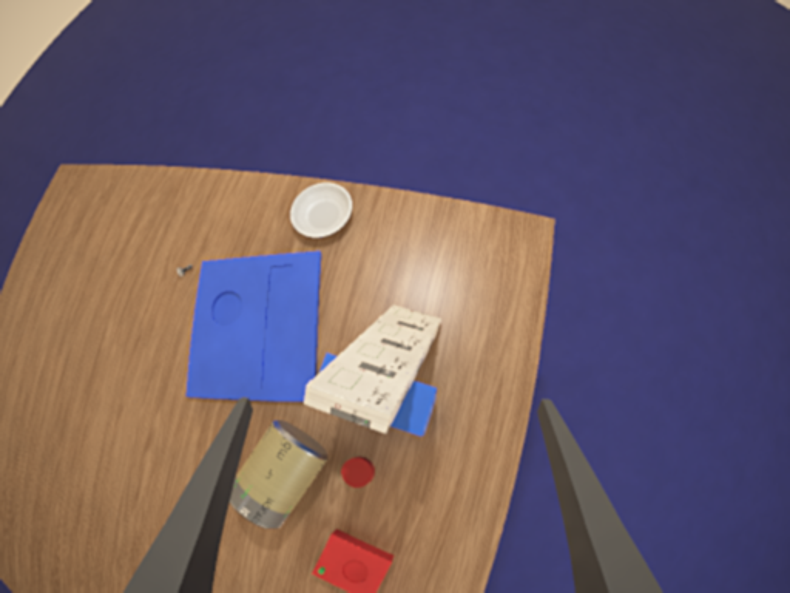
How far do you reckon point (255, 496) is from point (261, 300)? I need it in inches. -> around 10 inches
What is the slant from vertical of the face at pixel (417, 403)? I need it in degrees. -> around 90 deg
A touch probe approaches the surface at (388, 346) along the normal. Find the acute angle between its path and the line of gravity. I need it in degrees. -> around 57 deg
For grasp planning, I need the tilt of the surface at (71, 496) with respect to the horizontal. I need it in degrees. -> around 0 deg
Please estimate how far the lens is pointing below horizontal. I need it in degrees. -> around 70 deg
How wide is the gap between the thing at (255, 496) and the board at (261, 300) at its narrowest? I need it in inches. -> around 1 inch
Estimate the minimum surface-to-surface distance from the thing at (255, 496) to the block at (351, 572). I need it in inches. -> around 2 inches
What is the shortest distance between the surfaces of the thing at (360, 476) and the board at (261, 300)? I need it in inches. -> around 3 inches
